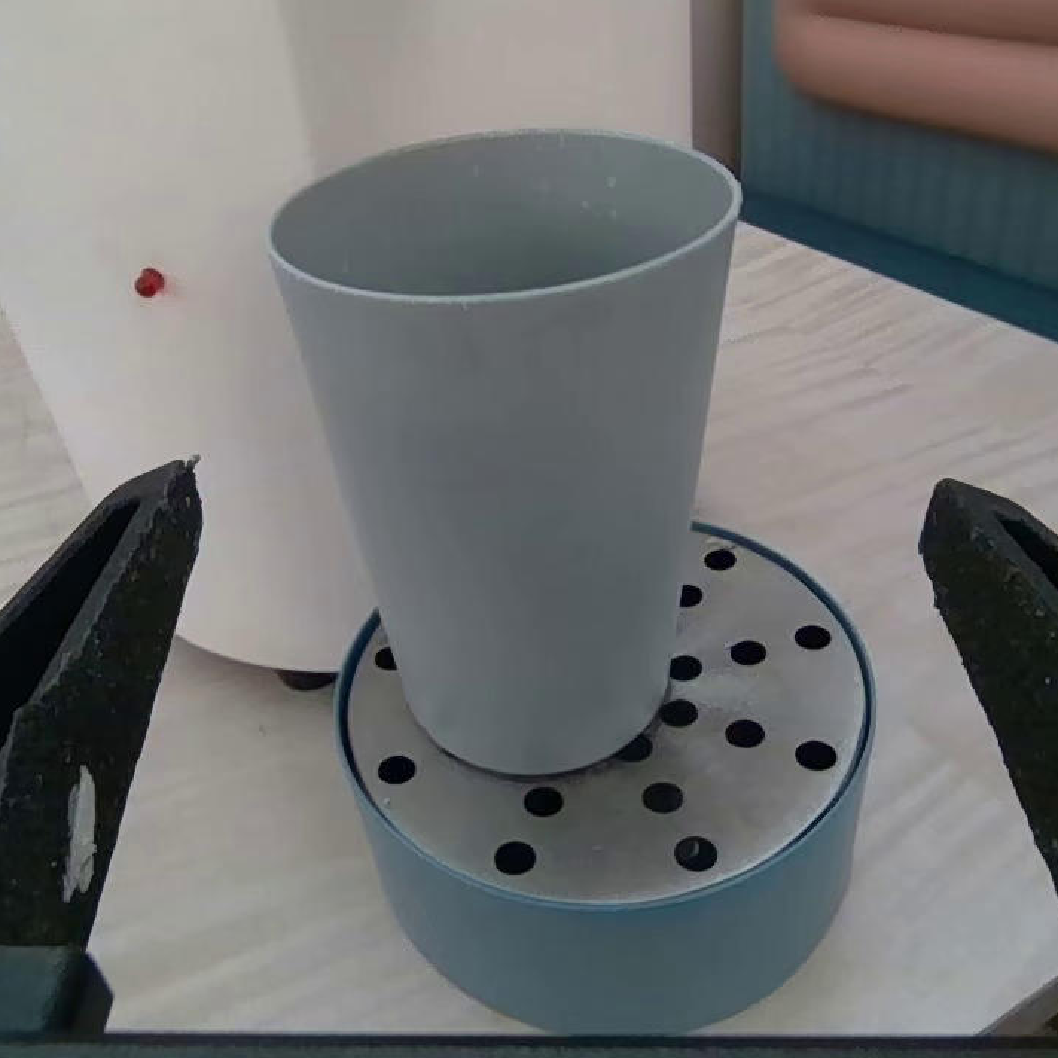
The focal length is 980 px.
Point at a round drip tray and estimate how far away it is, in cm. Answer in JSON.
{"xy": [607, 909], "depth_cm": 17.8}
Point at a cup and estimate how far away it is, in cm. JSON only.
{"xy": [509, 432], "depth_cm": 14.6}
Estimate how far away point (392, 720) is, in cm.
22.0
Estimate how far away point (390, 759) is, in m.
0.213
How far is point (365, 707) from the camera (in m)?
0.223
